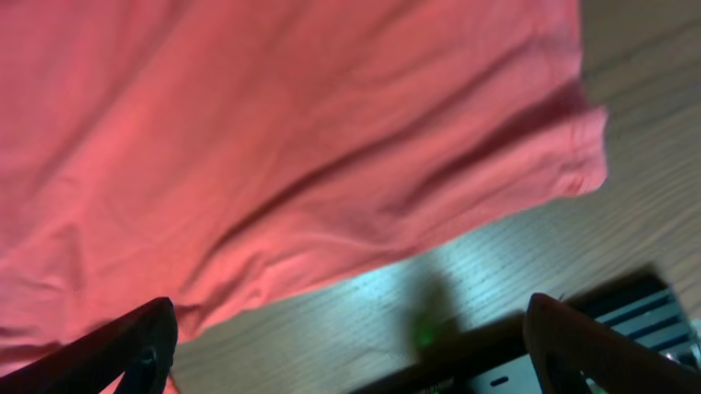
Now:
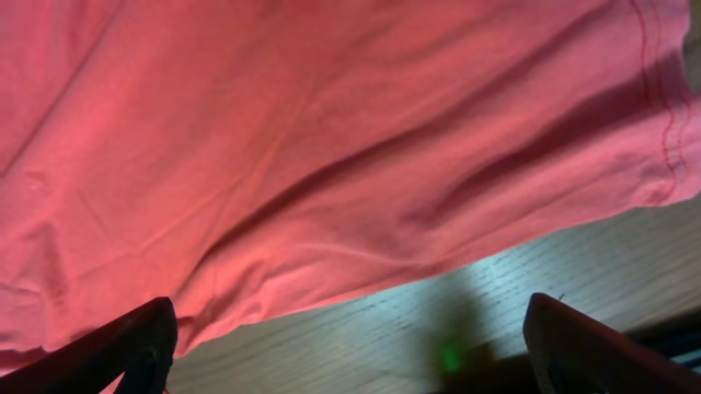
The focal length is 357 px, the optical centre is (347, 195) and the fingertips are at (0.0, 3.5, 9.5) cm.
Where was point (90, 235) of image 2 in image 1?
[110, 233]
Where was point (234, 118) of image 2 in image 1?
[242, 131]
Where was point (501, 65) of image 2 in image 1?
[450, 87]
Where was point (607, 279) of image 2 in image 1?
[545, 257]
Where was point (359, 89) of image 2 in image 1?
[343, 106]
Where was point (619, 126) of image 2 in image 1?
[538, 132]
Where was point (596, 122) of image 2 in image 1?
[522, 129]
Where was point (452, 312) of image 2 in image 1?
[424, 291]
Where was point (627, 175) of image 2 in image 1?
[549, 171]
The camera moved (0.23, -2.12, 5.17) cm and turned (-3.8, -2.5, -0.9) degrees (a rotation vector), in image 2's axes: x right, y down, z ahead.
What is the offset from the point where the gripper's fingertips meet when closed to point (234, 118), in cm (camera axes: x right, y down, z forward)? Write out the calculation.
In image 1: (242, 131)
Lens distortion: small
Without the rotation = (242, 131) rotated by (3.8, 2.5, 0.9) degrees = (259, 106)
Disparity in x = 259 - 234 = 25 px
Pixels from centre = 259 - 347 = -88 px
Depth = (focal length · move right - pixels from centre · move ahead) / disparity = (357 · 0.23 - (-88) · 5.17) / 25 = (82.11 - (-454.96)) / 25 = 537.07 / 25 = 21.5 cm
Right of the camera = (x - centre x) · depth / focal length = (234 - 347) · 21.5 / 357 = -6.8 cm
Down from the camera = (y - centre y) · depth / focal length = (118 - 195) · 21.5 / 357 = -4.6 cm
Offset = (right, down, depth) - fingertips = (-6.8, -4.6, 21.5) - (0.0, 3.5, 9.5) = (-6.8, -8.1, 12.0) cm
Between the fingers? no
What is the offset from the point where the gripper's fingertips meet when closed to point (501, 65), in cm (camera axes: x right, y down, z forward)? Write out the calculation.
In image 1: (450, 87)
Lens distortion: small
Without the rotation = (450, 87) rotated by (3.8, 2.5, 0.9) degrees = (472, 61)
Disparity in x = 472 - 501 = -29 px
Pixels from centre = 472 - 347 = 125 px
Depth = (focal length · move right - pixels from centre · move ahead) / disparity = (357 · 0.23 - 125 · 5.17) / (-29) = (82.11 - 646.25) / (-29) = -564.14 / (-29) = 19.5 cm
Right of the camera = (x - centre x) · depth / focal length = (501 - 347) · 19.5 / 357 = 8.4 cm
Down from the camera = (y - centre y) · depth / focal length = (65 - 195) · 19.5 / 357 = -7.1 cm
Offset = (right, down, depth) - fingertips = (8.4, -7.1, 19.5) - (0.0, 3.5, 9.5) = (8.4, -10.6, 10.0) cm
Between the fingers? no
